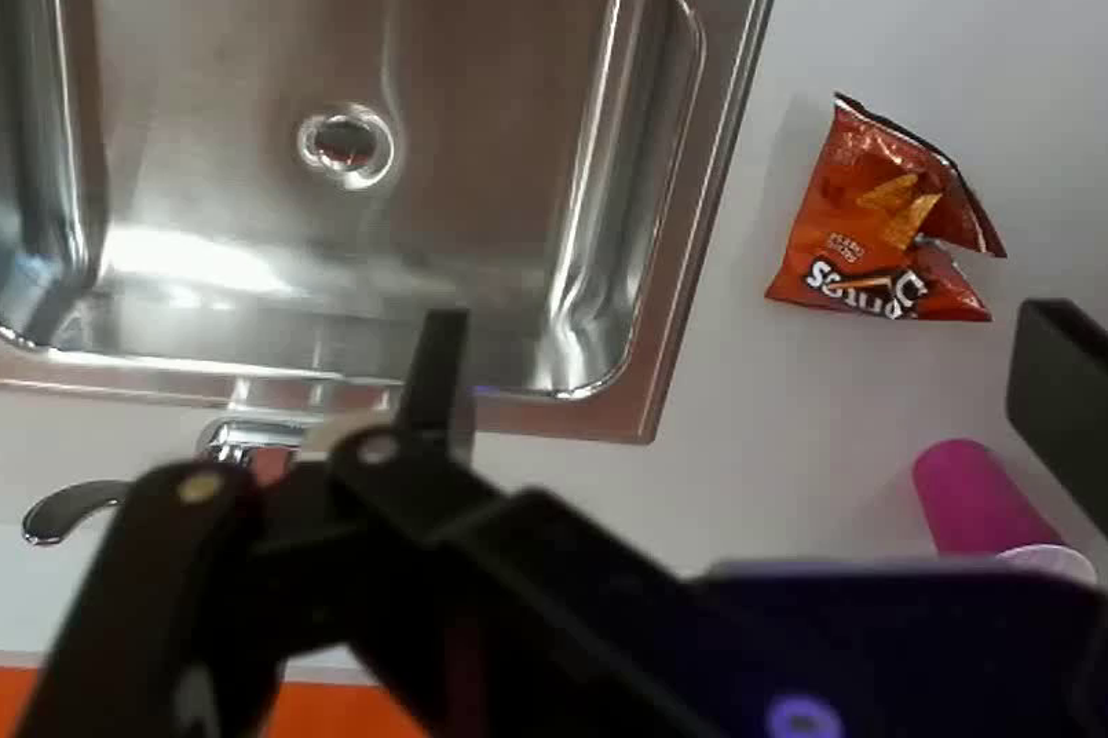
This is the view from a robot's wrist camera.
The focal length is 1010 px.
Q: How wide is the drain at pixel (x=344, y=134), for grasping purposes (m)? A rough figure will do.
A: Approximately 0.07 m.
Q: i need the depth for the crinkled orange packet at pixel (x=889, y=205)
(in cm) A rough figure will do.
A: Somewhere near 62 cm.
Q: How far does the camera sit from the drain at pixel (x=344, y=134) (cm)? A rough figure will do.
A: It's 70 cm away.
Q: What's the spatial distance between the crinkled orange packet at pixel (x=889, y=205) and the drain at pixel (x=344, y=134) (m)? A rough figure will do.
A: ~0.36 m
